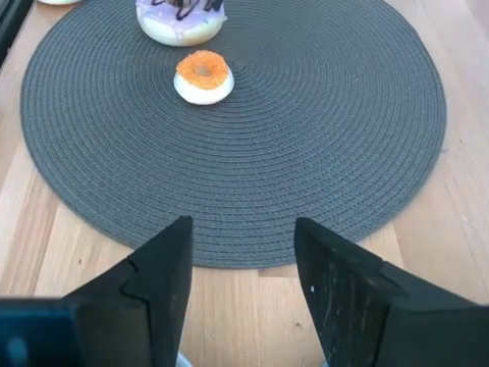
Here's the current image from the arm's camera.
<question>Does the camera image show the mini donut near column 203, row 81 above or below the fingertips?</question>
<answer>The mini donut near column 203, row 81 appears above the fingertips in the camera image.</answer>
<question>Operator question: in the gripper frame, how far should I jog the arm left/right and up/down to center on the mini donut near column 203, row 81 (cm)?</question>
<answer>Shift 2.1 centimeters left and 4.0 centimeters up.</answer>
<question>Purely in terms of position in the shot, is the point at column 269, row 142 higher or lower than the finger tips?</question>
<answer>In the shot, the point at column 269, row 142 appears higher than the finger tips.</answer>
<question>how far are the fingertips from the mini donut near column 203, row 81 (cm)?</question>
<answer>17.9 centimeters, roughly.</answer>
